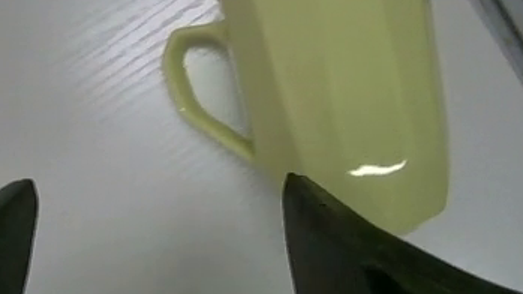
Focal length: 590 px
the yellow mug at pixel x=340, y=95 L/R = right
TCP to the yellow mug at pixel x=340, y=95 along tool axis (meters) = 0.063
